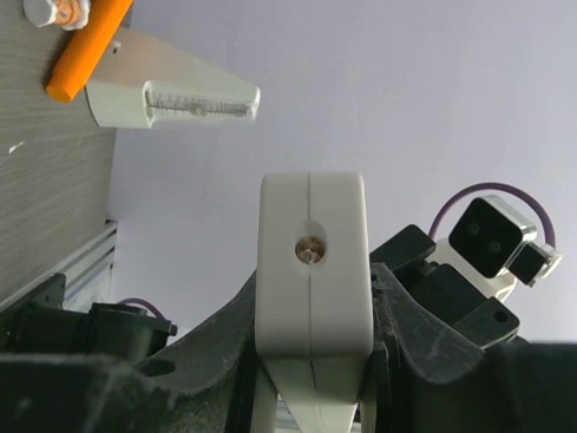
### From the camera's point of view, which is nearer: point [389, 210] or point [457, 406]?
Point [457, 406] is closer.

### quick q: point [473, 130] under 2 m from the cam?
Yes

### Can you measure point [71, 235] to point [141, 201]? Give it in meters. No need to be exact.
Somewhere around 0.18 m.

